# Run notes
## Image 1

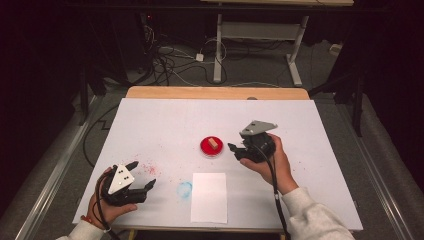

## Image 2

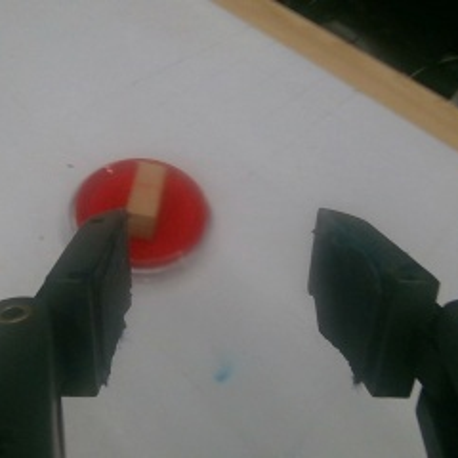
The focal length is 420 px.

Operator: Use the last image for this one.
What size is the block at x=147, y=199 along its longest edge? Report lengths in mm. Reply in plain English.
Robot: Around 43 millimeters, longest side.
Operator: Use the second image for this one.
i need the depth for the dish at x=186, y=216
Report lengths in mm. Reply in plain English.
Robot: 239 millimeters or so.
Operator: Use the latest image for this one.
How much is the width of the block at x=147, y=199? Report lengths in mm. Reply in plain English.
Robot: Maybe 17 millimeters.
